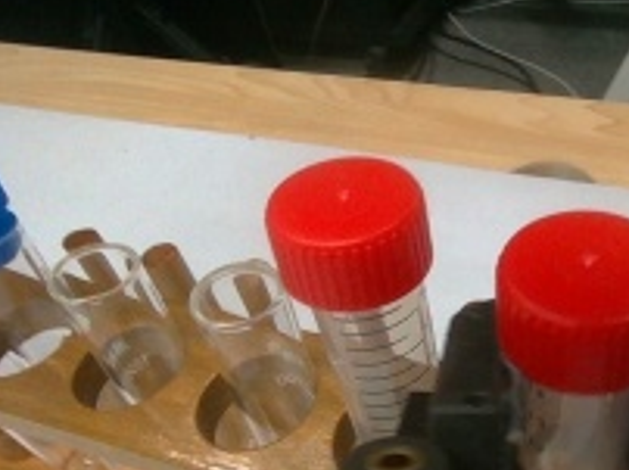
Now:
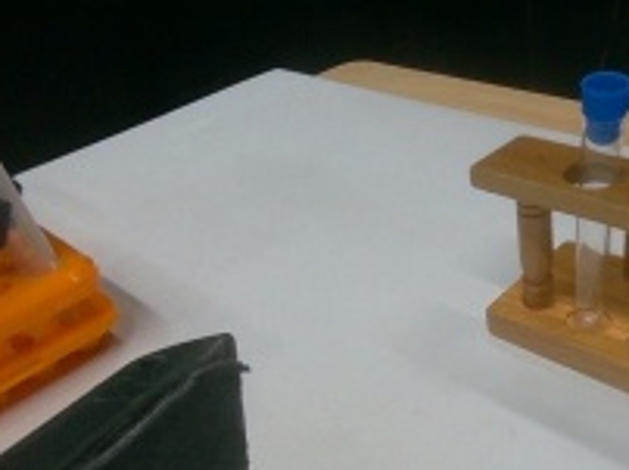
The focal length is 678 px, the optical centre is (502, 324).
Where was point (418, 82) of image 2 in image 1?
out of view
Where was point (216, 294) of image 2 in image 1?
out of view
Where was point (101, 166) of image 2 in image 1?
out of view
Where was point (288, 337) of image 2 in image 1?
out of view
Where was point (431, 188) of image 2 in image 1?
out of view
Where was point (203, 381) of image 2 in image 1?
on the gripper
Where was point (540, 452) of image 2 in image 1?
out of view
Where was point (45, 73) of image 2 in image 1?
out of view
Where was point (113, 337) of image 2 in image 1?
out of view
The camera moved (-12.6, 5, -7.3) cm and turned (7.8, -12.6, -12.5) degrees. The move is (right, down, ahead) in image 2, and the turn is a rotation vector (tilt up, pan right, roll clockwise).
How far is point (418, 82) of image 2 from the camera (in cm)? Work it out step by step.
Match in image 1: out of view, so can't triangulate
Estimated depth ≈ 64.4 cm
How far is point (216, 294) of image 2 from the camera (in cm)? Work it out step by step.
Match in image 1: out of view, so can't triangulate
Estimated depth ≈ 36.1 cm
